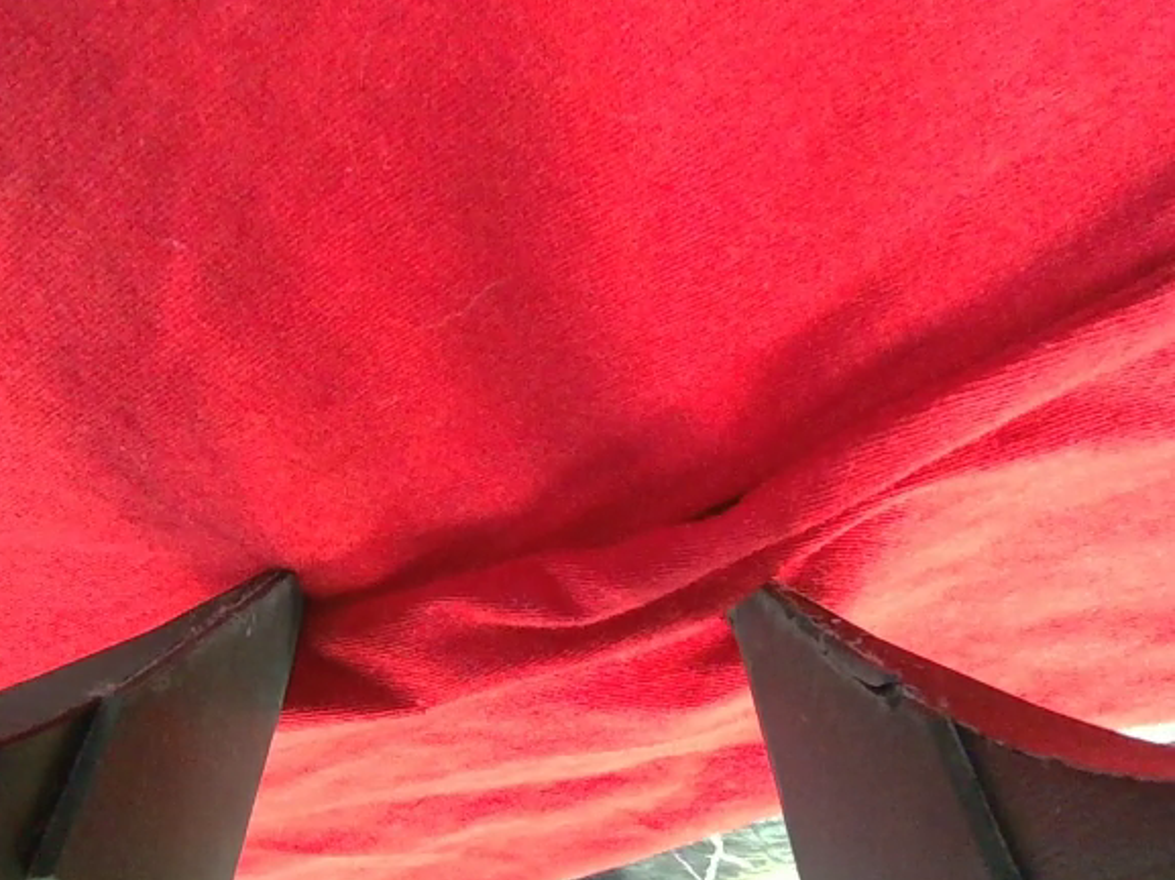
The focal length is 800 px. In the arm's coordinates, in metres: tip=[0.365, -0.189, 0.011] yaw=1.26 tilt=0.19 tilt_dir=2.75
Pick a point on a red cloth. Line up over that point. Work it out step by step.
Red cloth: pixel (544, 320)
Going straight down, the gripper lands at: (516, 589)
Gap right in the image ~ 0.004 m
Gap up in the image ~ 0.059 m
Image right, in the arm's axes = (cos(yaw), sin(yaw)) = (cos(1.26), sin(1.26)) = (0.306, 0.952)
Image up, in the arm's axes = (-sin(yaw), cos(yaw)) = (-0.952, 0.306)
Move = gap right * image right + gap up * image up = 0.004 * (0.306, 0.952) + 0.059 * (-0.952, 0.306) = (-0.055, 0.022) m
Target = tip + move = (0.365, -0.189) + (-0.055, 0.022) = (0.310, -0.167) m
Length of the move = sqrt((-0.055)**2 + 0.022**2) = 0.059 m
Lined up to begin with (within 0.02 m)? 0.059 >= 0.02, so no
